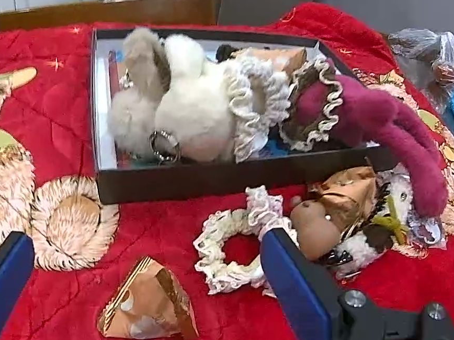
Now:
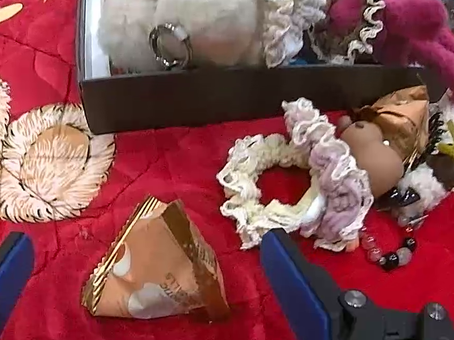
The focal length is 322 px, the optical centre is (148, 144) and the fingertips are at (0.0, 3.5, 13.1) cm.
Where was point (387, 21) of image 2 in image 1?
[345, 112]
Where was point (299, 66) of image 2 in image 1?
[263, 157]
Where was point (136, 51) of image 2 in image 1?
[138, 143]
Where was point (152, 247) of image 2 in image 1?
[146, 291]
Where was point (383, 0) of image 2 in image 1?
[341, 97]
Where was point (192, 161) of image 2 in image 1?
[176, 229]
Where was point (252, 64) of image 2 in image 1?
[225, 159]
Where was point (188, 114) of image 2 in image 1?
[176, 191]
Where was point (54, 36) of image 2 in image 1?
[66, 109]
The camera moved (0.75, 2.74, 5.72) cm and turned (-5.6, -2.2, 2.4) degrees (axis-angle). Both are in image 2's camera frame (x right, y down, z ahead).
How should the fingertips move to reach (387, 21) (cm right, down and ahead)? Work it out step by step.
In image 1: (345, 112)
Lens distortion: too large to triangulate
Depth ≈ 15.8 cm
Right of the camera ≈ 15.9 cm
Down from the camera ≈ -8.2 cm
Offset = (right, down, depth) - fingertips = (15.9, -8.2, 15.8) - (0.0, 3.5, 13.1) = (15.9, -11.7, 2.7) cm
Between the fingers? no
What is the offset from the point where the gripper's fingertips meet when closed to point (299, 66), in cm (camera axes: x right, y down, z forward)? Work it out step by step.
In image 1: (263, 157)
Lens distortion: too large to triangulate
Depth ≈ 15.4 cm
Right of the camera ≈ 8.1 cm
Down from the camera ≈ -4.2 cm
Offset = (right, down, depth) - fingertips = (8.1, -4.2, 15.4) - (0.0, 3.5, 13.1) = (8.1, -7.7, 2.3) cm
Between the fingers? no
